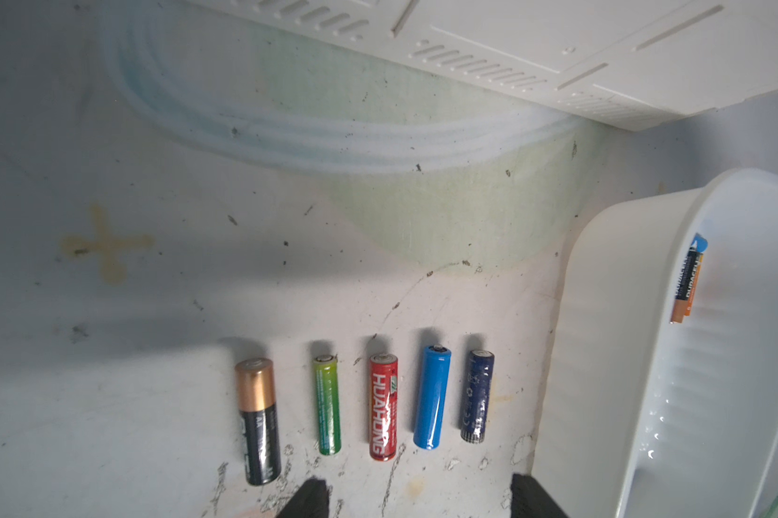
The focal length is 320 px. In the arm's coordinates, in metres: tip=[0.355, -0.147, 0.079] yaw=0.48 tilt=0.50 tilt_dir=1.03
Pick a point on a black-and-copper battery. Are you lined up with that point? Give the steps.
Black-and-copper battery: pixel (254, 369)
Where the gripper would land: (366, 389)
Error right in the image ≈ -0.044 m
Error up in the image ≈ 0.019 m
Image right, in the arm's axes = (cos(yaw), sin(yaw)) = (cos(0.48), sin(0.48)) = (0.887, 0.462)
Image up, in the arm's axes = (-sin(yaw), cos(yaw)) = (-0.462, 0.887)
Move = error right × image right + error up × image up = -0.044 × (0.887, 0.462) + 0.019 × (-0.462, 0.887) = (-0.048, -0.003) m
Goal = tip + move = (0.355, -0.147) + (-0.048, -0.003) = (0.307, -0.150) m
Length of the move = √((-0.048)² + (-0.003)²) = 0.048 m
Lined up (within 0.02 m)? 0.048 ≥ 0.02, so no
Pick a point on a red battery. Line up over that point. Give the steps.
Red battery: pixel (382, 363)
Where the gripper would land: (366, 389)
Error right in the image ≈ 0.007 m
Error up in the image ≈ 0.012 m
Image right, in the arm's axes = (cos(yaw), sin(yaw)) = (cos(0.48), sin(0.48)) = (0.887, 0.462)
Image up, in the arm's axes = (-sin(yaw), cos(yaw)) = (-0.462, 0.887)
Move = error right × image right + error up × image up = 0.007 × (0.887, 0.462) + 0.012 × (-0.462, 0.887) = (0.001, 0.014) m
Goal = tip + move = (0.355, -0.147) + (0.001, 0.014) = (0.356, -0.133) m
Length of the move = √(0.001² + 0.014²) = 0.014 m
Lined up already (within 0.02 m)? 0.014 < 0.02, so yes
